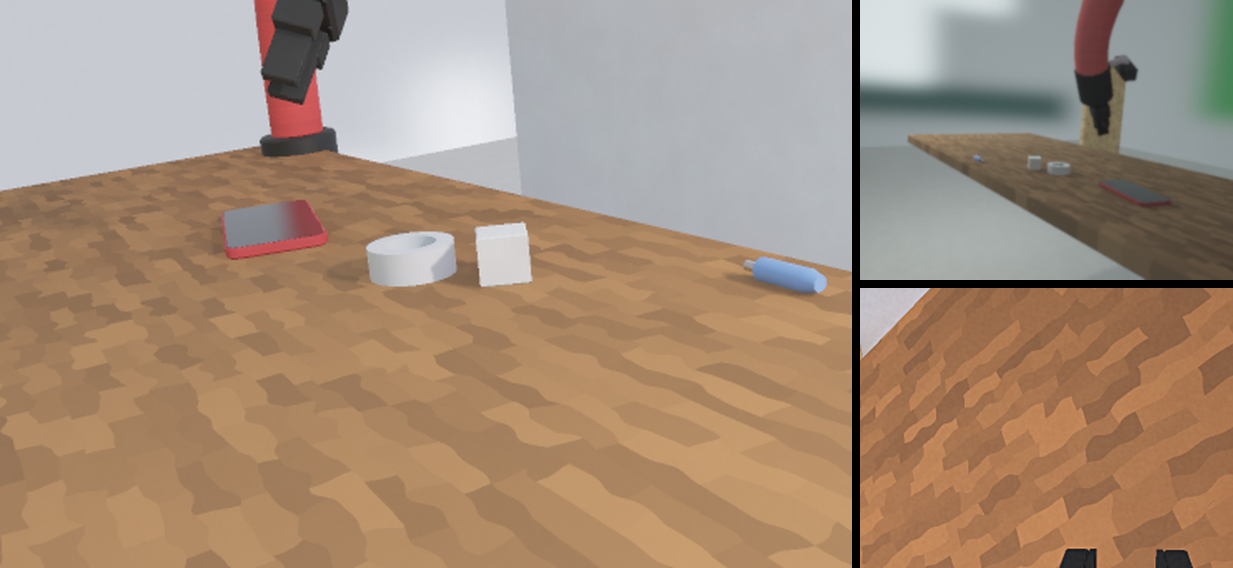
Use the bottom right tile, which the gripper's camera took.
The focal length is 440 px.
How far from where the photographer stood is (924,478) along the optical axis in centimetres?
38.8

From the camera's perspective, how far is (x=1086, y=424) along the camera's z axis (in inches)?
11.42

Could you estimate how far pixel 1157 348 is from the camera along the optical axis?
26.9cm

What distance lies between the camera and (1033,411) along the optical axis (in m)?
0.325

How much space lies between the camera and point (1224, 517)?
8.42 inches

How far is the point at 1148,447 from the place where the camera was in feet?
0.837

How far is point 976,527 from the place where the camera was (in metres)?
0.333

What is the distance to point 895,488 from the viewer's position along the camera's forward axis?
41.1 centimetres
